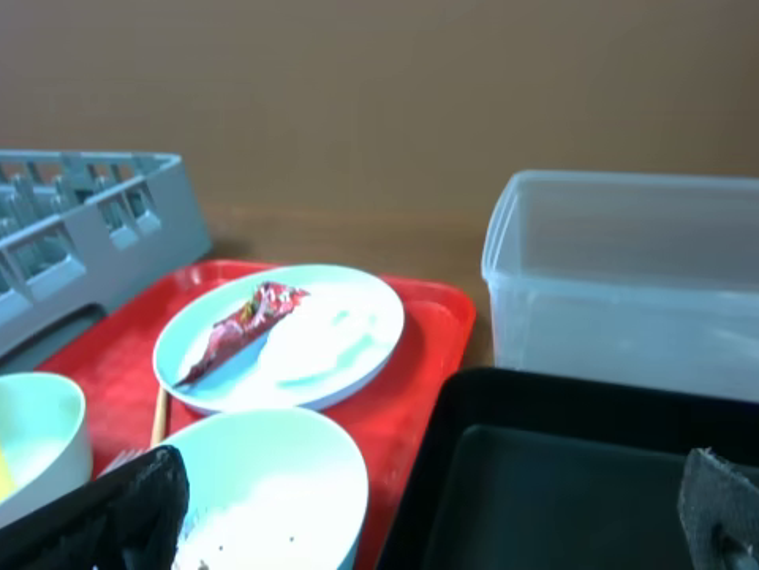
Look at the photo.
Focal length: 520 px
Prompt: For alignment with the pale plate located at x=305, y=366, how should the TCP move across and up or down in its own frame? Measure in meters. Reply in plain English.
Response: The sideways and vertical offset from the gripper's axis to the pale plate located at x=305, y=366 is 0.093 m left and 0.136 m down.

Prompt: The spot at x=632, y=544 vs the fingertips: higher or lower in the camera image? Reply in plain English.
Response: In the camera image, the spot at x=632, y=544 appears lower than the fingertips.

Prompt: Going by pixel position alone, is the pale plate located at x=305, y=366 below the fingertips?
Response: No.

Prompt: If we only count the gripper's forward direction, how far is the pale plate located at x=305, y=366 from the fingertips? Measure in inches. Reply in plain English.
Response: The forward distance from the fingertips along the gripper's pointing direction to the pale plate located at x=305, y=366 is 9.4 in.

